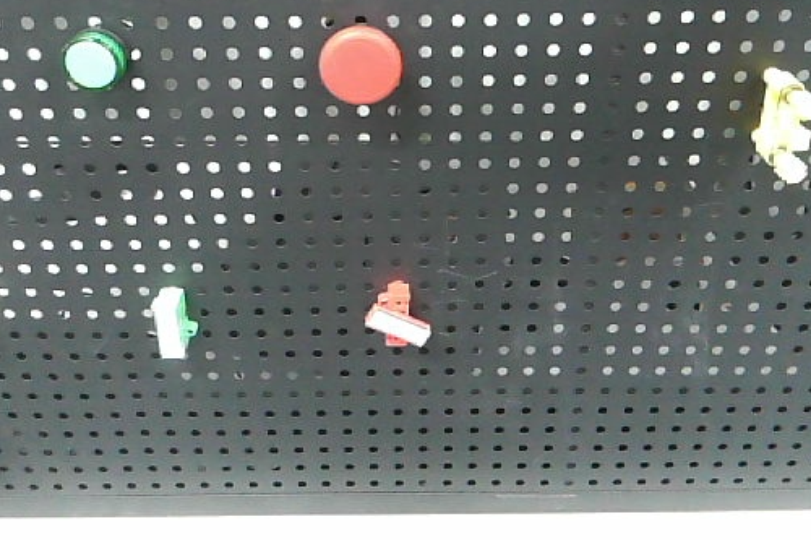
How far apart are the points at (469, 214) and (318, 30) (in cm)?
13.0
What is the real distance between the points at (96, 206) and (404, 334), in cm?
18.2
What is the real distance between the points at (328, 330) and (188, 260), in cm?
9.0
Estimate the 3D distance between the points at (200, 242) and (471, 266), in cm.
15.1
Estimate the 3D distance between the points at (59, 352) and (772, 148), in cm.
41.4
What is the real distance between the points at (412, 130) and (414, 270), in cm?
8.7
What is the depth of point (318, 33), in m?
0.388
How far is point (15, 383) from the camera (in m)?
0.486
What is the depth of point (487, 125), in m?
0.411
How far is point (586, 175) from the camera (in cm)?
42.5
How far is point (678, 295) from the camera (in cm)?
46.0
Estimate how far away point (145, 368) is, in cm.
48.0
